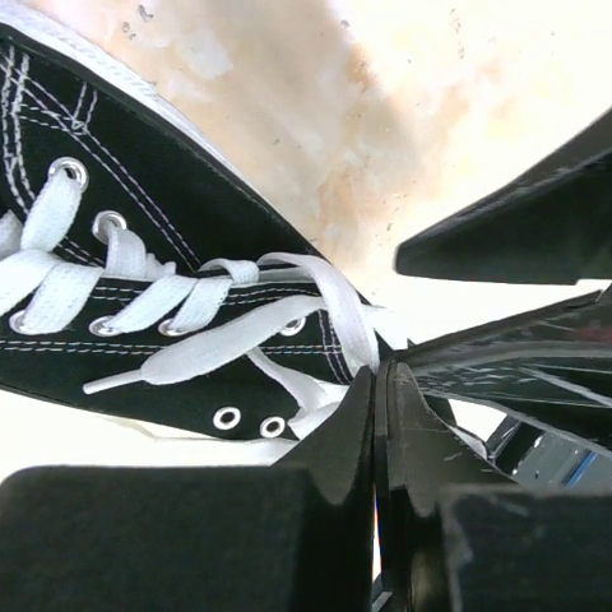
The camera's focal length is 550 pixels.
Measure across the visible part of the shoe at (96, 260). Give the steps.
Actual size ≈ 8.9 cm
Opposite edges: (57, 402), (145, 84)
Size in pixels = √((145 - 57)² + (402 - 84)²) = 330 px
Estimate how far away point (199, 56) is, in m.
0.169
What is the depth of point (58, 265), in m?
0.125
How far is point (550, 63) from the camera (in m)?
0.254
